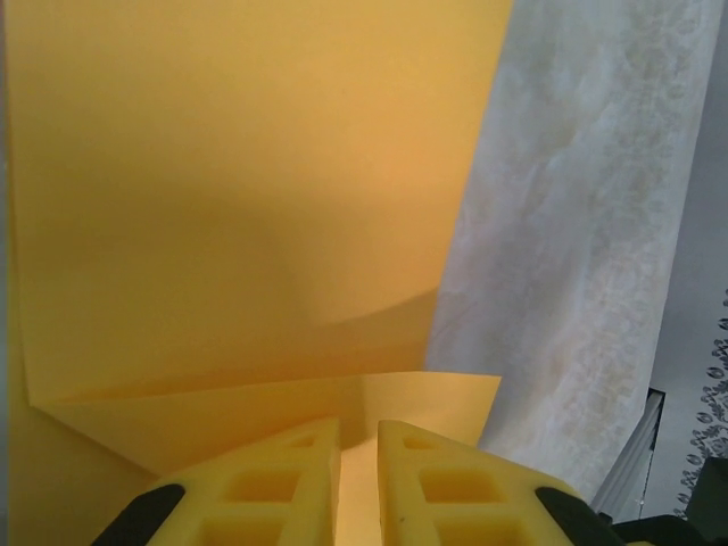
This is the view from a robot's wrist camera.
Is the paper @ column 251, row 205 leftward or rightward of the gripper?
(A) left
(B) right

(A)

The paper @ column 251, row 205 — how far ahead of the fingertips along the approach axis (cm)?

1.1 cm

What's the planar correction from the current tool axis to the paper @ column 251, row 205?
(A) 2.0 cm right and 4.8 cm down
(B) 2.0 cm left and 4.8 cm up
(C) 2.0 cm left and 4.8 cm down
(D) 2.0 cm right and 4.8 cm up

(B)

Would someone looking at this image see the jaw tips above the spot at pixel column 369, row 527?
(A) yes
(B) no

(A)

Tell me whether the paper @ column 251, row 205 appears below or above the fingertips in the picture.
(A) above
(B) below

(A)

